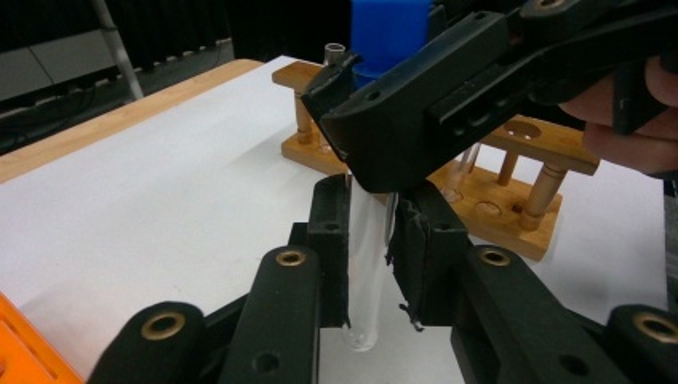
Need depth of pixel 157,60 from the camera. 209 cm
Need depth of pixel 165,191 from the camera. 31 cm
Need depth of pixel 199,295 from the camera. 23 cm
Need depth of pixel 403,232 from the camera. 9 cm
Need depth of pixel 275,216 from the camera. 28 cm
Need depth of pixel 558,264 from the camera. 25 cm
What's the distance from my viewpoint to pixel 27,341? 16 cm
